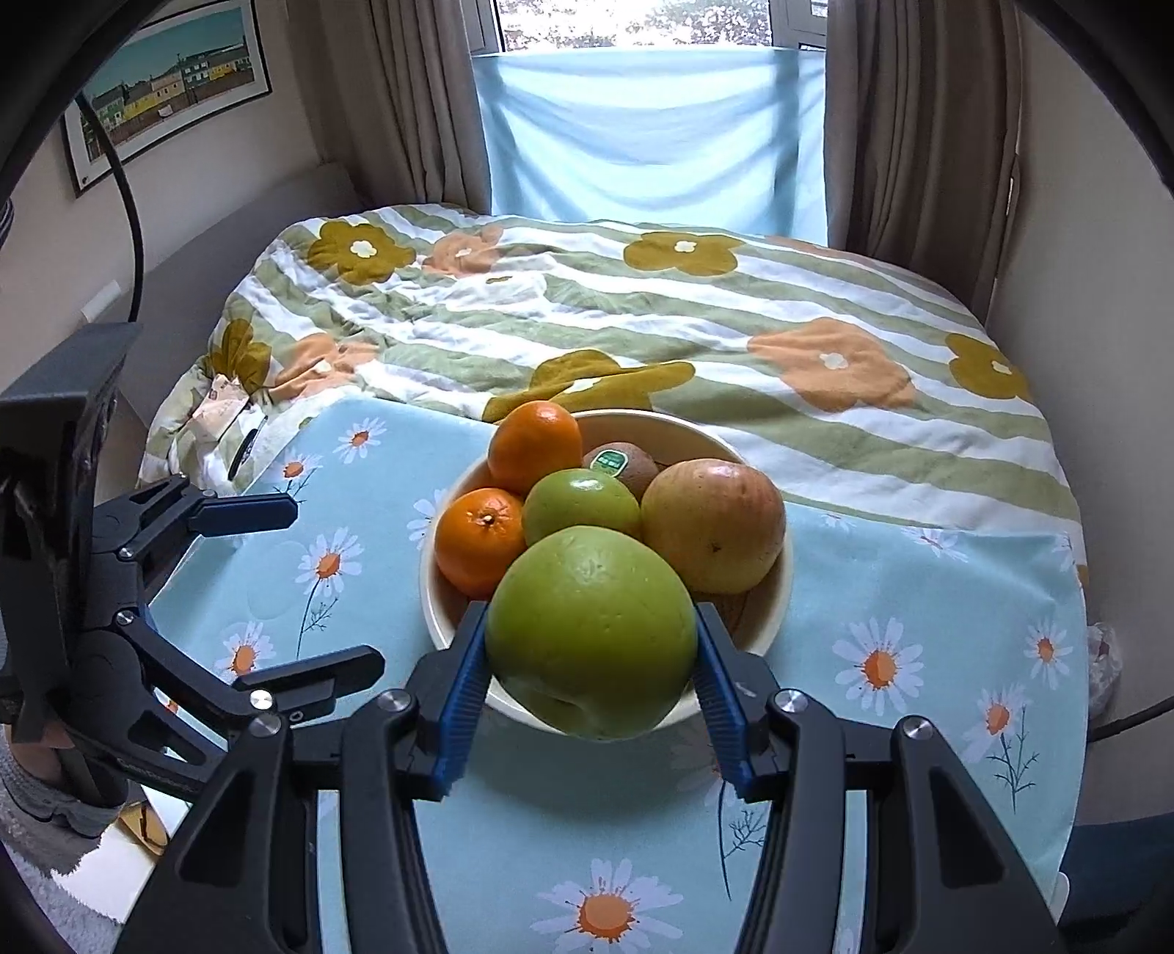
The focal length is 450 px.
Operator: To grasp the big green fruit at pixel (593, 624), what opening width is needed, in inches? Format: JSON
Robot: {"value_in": 1.9}
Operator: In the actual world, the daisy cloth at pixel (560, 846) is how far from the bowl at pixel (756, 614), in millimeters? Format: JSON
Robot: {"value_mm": 149}
